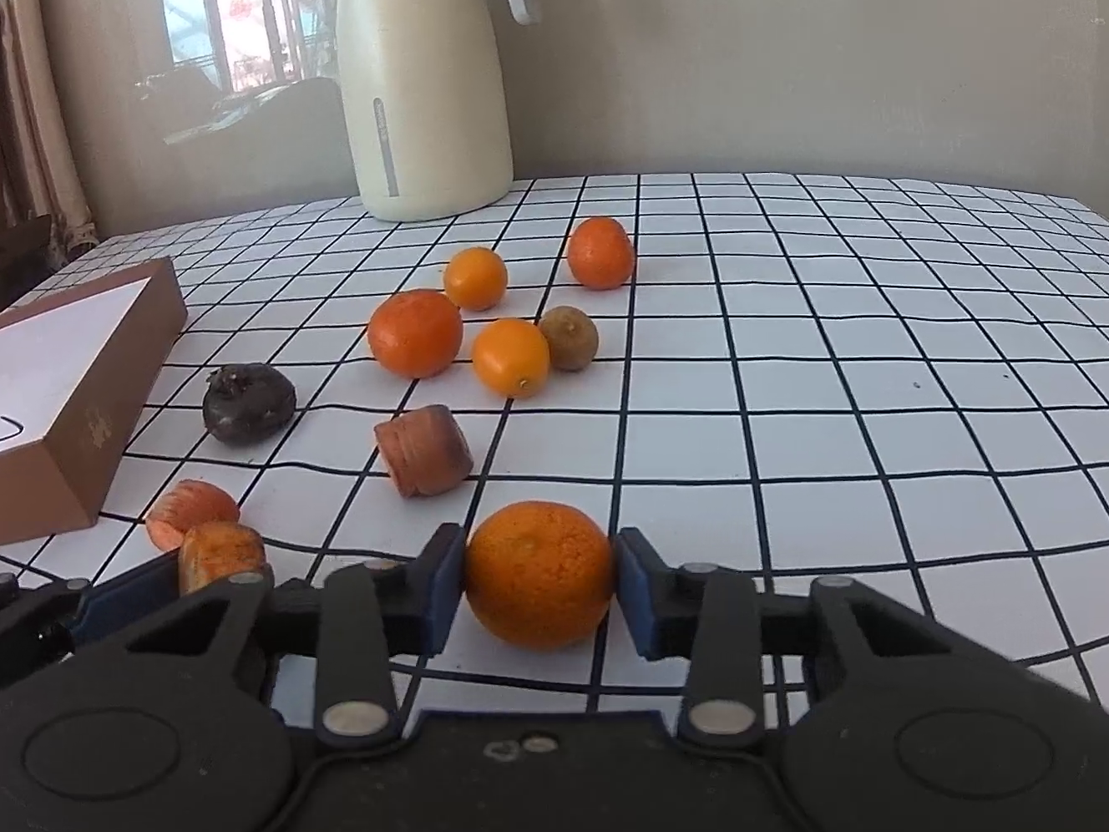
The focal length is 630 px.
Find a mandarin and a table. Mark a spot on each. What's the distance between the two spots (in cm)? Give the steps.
Mandarin: pixel (539, 571), depth ~ 12.4 cm
Table: pixel (890, 411), depth ~ 21.8 cm
Difference across the image ~ 14.0 cm
Depth difference = 21.8 - 12.4 = 9.4 cm
Total distance = sqrt(difference across the image**2 + depth difference**2) = sqrt(14.0**2 + 9.4**2) = 16.9 cm
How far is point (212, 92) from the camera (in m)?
0.56
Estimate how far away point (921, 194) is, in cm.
44.0
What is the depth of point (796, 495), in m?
0.19
